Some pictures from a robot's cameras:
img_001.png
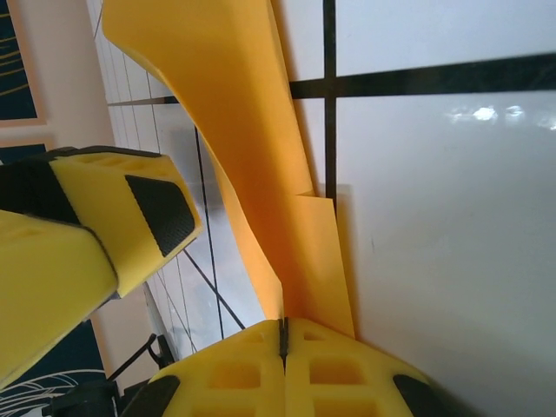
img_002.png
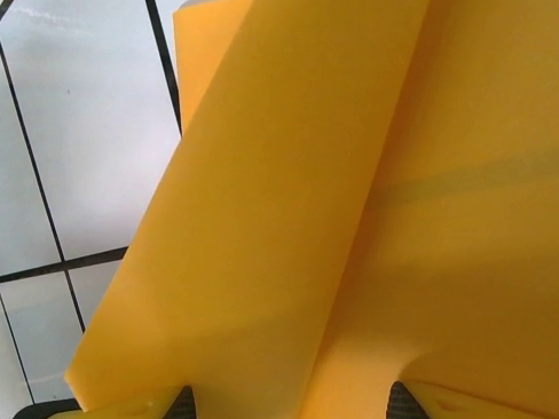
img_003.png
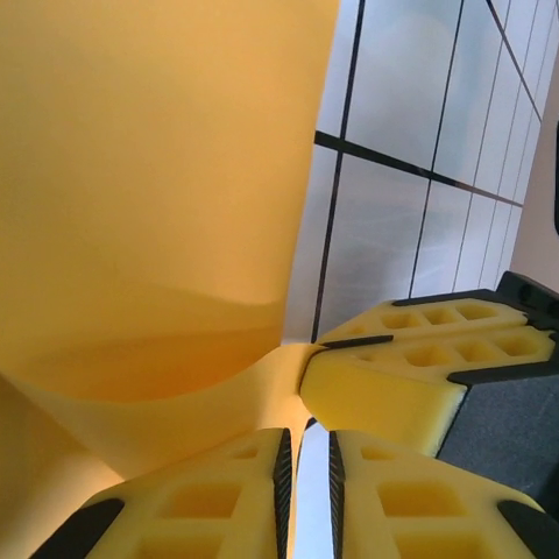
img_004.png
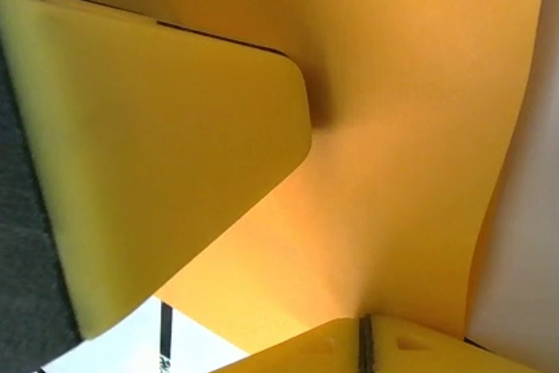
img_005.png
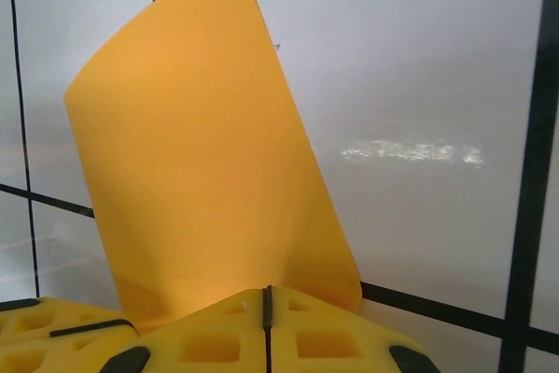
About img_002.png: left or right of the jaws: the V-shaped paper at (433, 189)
right
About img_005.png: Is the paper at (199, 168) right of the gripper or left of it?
left
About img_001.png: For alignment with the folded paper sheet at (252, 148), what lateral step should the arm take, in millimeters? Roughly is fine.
left by 9
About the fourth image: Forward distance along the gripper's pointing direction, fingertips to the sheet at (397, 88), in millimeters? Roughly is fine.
6
